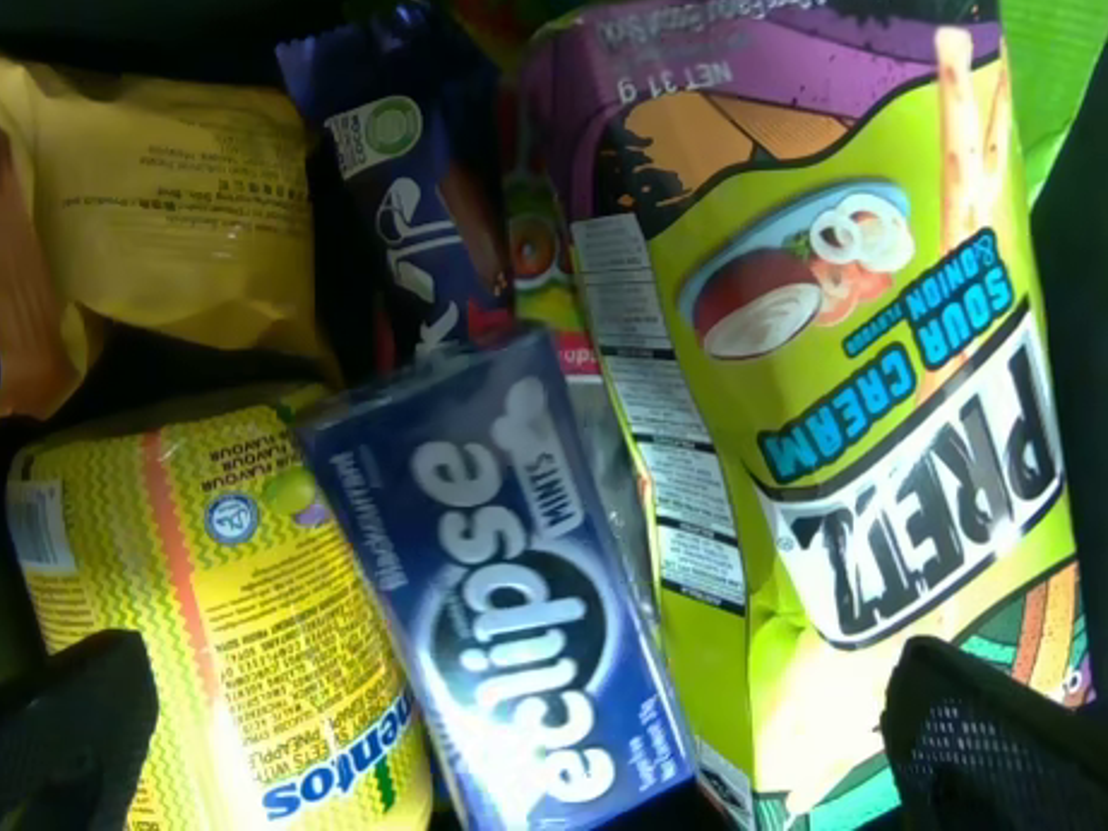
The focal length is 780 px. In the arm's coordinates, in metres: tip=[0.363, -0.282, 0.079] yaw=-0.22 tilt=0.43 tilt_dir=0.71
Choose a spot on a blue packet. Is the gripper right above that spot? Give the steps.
Blue packet: at (445, 447)
Going straight down, the gripper lands at: (476, 626)
Offset right in the image ≈ -0.005 m
Offset up in the image ≈ 0.026 m
Image right, in the arm's axes = (cos(yaw), sin(yaw)) = (cos(-0.22), sin(-0.22)) = (0.976, -0.218)
Image up, in the arm's axes = (-sin(yaw), cos(yaw)) = (0.218, 0.976)
Move = offset right × image right + offset up × image up = -0.005 × (0.976, -0.218) + 0.026 × (0.218, 0.976) = (0.001, 0.026) m
New position = tip + move = (0.363, -0.282) + (0.001, 0.026) = (0.364, -0.256) m
Distance to move = √(0.001² + 0.026²) = 0.026 m
Lined up (within 0.02 m)? 0.026 ≥ 0.02, so no
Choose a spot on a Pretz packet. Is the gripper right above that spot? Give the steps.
Pretz packet: at (772, 109)
Going straight down, the gripper lands at: (476, 626)
Offset right in the image ≈ 0.041 m
Offset up in the image ≈ 0.073 m
Image right, in the arm's axes = (cos(yaw), sin(yaw)) = (cos(-0.22), sin(-0.22)) = (0.976, -0.218)
Image up, in the arm's axes = (-sin(yaw), cos(yaw)) = (0.218, 0.976)
Move = offset right × image right + offset up × image up = 0.041 × (0.976, -0.218) + 0.073 × (0.218, 0.976) = (0.056, 0.062) m
New position = tip + move = (0.363, -0.282) + (0.056, 0.062) = (0.419, -0.220) m
Distance to move = √(0.056² + 0.062²) = 0.084 m
Lined up (within 0.02 m)? 0.084 ≥ 0.02, so no
